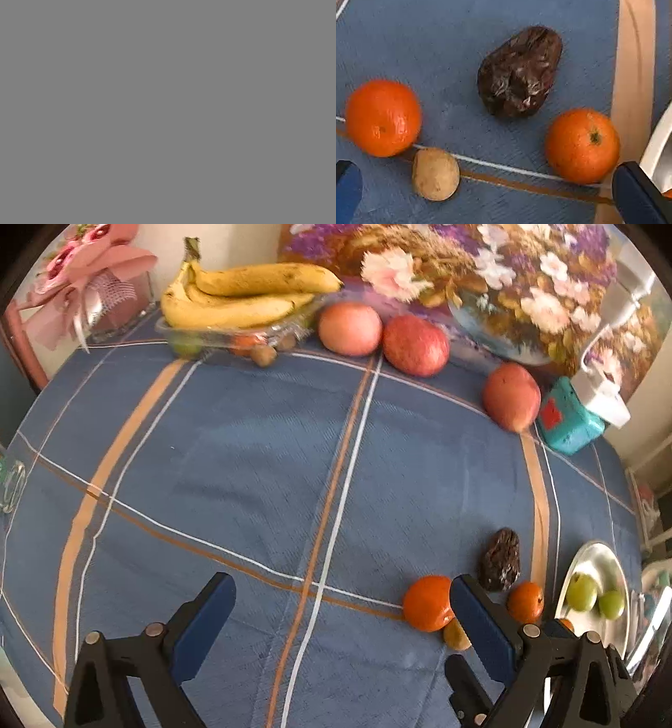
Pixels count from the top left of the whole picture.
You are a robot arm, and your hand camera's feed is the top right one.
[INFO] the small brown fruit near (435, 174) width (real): 2.3 cm.
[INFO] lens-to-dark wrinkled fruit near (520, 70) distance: 14.9 cm.
